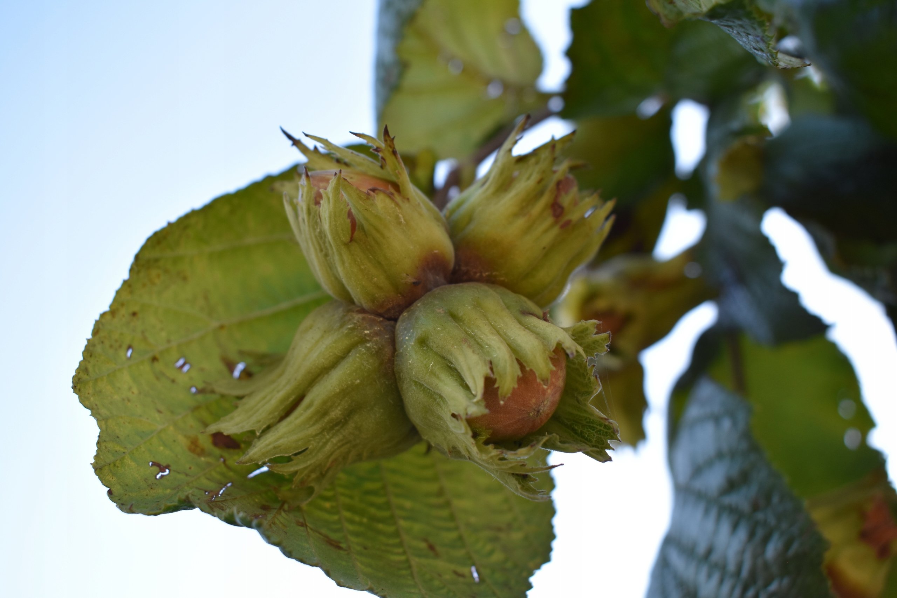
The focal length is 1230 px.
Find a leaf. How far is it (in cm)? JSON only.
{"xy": [249, 322], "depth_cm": 21.6}
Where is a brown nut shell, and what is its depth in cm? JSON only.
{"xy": [522, 403], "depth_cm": 16.6}
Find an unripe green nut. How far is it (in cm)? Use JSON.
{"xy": [501, 364], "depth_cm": 16.4}
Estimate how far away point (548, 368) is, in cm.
16.4
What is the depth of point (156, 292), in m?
0.20
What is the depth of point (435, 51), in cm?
30.0
